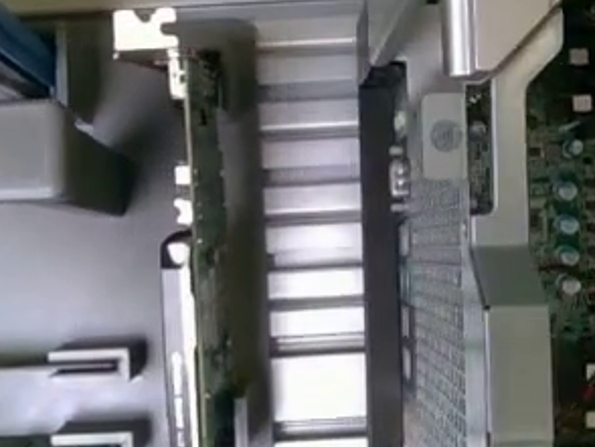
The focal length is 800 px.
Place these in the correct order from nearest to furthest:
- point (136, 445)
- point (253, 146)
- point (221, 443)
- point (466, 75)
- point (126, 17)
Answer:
point (466, 75) → point (126, 17) → point (221, 443) → point (136, 445) → point (253, 146)

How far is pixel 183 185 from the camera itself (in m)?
0.290

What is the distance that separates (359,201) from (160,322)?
10.8cm

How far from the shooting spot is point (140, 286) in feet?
1.200

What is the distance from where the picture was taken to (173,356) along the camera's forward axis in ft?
0.963

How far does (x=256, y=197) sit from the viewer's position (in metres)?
0.375

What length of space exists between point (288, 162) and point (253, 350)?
0.089m

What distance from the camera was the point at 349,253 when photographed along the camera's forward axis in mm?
375

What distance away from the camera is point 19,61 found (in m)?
0.301

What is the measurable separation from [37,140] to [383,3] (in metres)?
0.130

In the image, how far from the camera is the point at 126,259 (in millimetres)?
366

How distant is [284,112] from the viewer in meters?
0.378

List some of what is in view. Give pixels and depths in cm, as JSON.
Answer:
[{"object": "grey tray", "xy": [17, 280], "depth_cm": 36.5}]

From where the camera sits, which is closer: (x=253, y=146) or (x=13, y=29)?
(x=13, y=29)

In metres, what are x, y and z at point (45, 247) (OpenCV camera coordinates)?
(-0.116, 0.011, 0.366)

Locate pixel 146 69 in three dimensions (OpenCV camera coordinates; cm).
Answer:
(-7.0, -7.2, 37.0)

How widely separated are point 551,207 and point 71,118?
21.9 cm

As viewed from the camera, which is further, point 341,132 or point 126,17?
point 341,132
